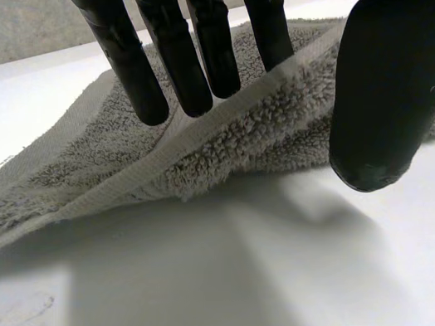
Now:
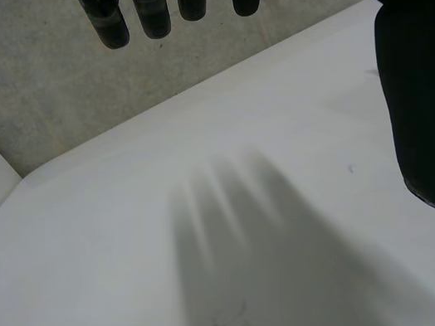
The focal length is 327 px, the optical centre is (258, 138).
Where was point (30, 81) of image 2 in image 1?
out of view
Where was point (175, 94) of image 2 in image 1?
[79, 44]
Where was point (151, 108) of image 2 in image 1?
[45, 54]
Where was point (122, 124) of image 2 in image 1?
[1, 66]
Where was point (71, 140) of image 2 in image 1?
out of view
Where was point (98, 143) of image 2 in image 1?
out of view
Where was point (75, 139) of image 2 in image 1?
out of view
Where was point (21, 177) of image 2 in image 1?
out of view
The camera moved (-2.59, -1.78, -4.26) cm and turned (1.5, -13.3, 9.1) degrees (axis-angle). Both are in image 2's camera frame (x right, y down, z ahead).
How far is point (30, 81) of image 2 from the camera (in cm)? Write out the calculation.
Match in image 1: out of view, so can't triangulate
Depth by eye ~ 59.6 cm
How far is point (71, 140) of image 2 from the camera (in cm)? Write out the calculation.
Match in image 1: out of view, so can't triangulate
Depth by eye ~ 64.9 cm
